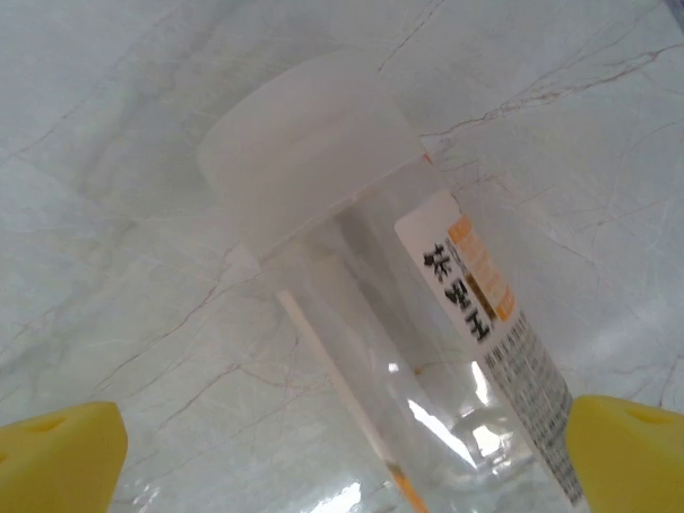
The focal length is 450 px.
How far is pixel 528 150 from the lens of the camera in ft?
0.513

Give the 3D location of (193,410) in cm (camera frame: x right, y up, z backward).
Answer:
(-5.5, -5.7, -16.4)

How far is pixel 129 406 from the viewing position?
164 millimetres

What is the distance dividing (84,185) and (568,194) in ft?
0.571

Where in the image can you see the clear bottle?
(432, 322)

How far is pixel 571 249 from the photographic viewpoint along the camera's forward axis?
6.23 inches

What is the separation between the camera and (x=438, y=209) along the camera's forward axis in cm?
10.9

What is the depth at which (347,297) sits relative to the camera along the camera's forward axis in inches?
6.18

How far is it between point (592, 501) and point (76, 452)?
9.7cm

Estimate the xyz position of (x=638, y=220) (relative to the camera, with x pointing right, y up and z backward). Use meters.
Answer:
(0.105, 0.013, -0.157)

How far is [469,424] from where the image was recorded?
0.161 metres

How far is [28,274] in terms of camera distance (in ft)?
0.530

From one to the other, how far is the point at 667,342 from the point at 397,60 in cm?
14.0

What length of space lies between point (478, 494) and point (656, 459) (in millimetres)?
111

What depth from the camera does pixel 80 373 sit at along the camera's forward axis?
163 millimetres
